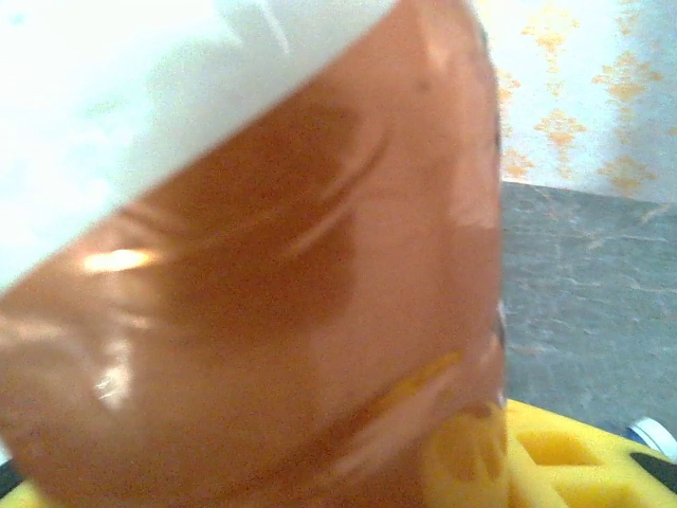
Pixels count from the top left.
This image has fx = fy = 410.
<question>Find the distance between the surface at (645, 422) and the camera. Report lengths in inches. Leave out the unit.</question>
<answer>12.3</answer>
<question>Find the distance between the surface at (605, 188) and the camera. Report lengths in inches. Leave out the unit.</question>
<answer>20.7</answer>
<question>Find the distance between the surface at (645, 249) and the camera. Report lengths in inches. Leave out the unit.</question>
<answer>17.9</answer>
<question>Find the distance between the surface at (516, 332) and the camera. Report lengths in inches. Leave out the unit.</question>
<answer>17.9</answer>
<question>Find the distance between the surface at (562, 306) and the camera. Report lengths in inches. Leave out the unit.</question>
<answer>17.8</answer>
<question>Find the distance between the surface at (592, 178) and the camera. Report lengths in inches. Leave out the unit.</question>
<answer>20.8</answer>
